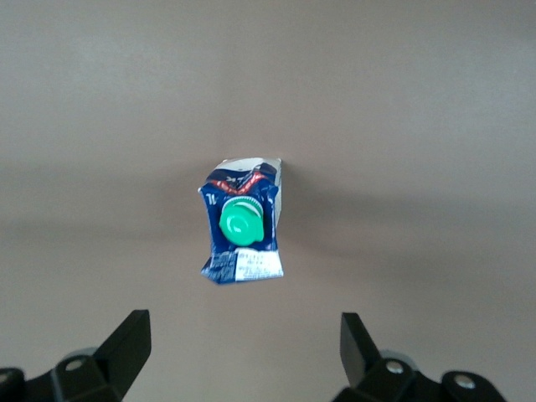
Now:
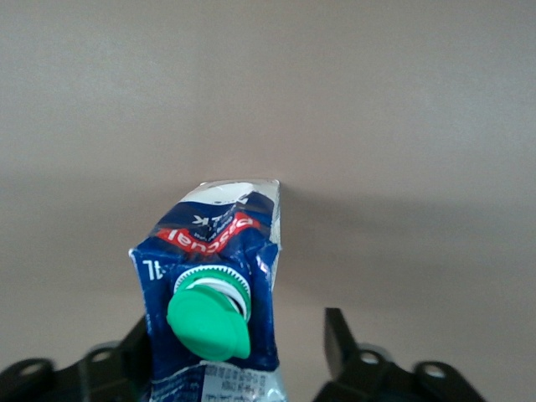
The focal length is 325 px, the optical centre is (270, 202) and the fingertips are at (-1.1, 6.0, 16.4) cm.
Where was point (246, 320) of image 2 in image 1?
[261, 222]
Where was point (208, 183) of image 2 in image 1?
[230, 159]
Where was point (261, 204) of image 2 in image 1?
[269, 169]
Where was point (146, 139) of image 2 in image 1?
[183, 127]
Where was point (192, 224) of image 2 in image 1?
[228, 179]
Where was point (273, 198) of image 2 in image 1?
[276, 167]
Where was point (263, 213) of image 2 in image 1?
[270, 174]
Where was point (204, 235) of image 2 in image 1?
[235, 186]
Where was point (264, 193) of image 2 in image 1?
[270, 164]
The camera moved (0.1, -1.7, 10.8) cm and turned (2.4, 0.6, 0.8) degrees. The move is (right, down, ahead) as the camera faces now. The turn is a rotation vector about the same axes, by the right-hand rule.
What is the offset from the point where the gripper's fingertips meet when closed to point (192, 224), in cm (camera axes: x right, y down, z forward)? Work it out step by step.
Same point in image 1: (228, 179)
Lens distortion: small
Without the rotation = (228, 179) rotated by (-2.4, -0.6, -0.8) degrees = (224, 193)
Parallax in x = 224 - 192 = 32 px
Pixels from centre = 224 - 270 = -46 px
Depth = (focal length * move right - pixels from centre * move ahead) / parallax = (325 * 0.1 - (-46) * 10.8) / 32 = (32.5 - (-496.8)) / 32 = 529.3 / 32 = 16.5 cm
Right of the camera = (x - centre x) * depth / focal length = (192 - 270) * 16.5 / 325 = -4.0 cm
Down from the camera = (y - centre y) * depth / focal length = (224 - 202) * 16.5 / 325 = 1.1 cm
Offset = (right, down, depth) - fingertips = (-4.0, 1.1, 16.5) - (-1.1, 6.0, 16.4) = (-2.9, -4.9, 0.1) cm
Between the fingers? no
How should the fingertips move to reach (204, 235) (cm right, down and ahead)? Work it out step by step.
Same point in image 1: (235, 186)
Lens distortion: small
Without the rotation = (235, 186) rotated by (-2.4, -0.6, -0.8) degrees = (231, 200)
Parallax in y = 200 - 235 = -35 px
Pixels from centre = 200 - 202 = -2 px
Depth = (focal length * move down - pixels from centre * move ahead) / parallax = (325 * (-1.7) - (-2) * 10.8) / (-35) = (-552.5 - (-21.6)) / (-35) = -530.9 / (-35) = 15.2 cm
Right of the camera = (x - centre x) * depth / focal length = (204 - 270) * 15.2 / 325 = -3.1 cm
Down from the camera = (y - centre y) * depth / focal length = (235 - 202) * 15.2 / 325 = 1.5 cm
Offset = (right, down, depth) - fingertips = (-3.1, 1.5, 15.2) - (-1.1, 6.0, 16.4) = (-2.0, -4.5, -1.2) cm
Between the fingers? no
